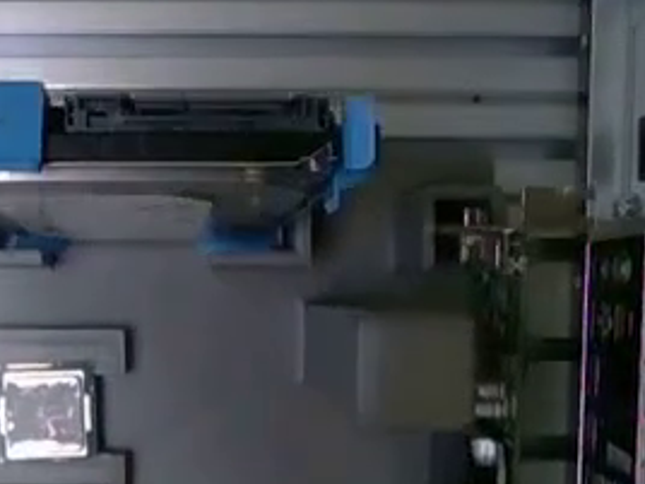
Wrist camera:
[INFO] the small silver processor chip seen at (46, 412) depth (from camera): 33.7 cm.
[INFO] the surface at (367, 316) z distance from camera: 23.6 cm.
[INFO] distance from camera to the blue caddy seen at (119, 143): 21.5 cm.
[INFO] the surface at (290, 196) depth value: 24.9 cm.
[INFO] nearer of the surface at (232, 347) and the surface at (321, 136): The surface at (321, 136).
[INFO] the surface at (140, 87) distance from lens: 36.9 cm.
